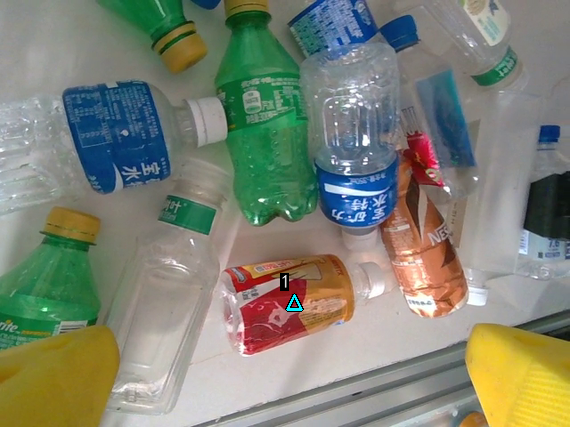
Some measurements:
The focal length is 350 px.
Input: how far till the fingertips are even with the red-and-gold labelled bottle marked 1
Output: 12.4cm
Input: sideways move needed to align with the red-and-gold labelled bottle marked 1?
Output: 0.4cm right
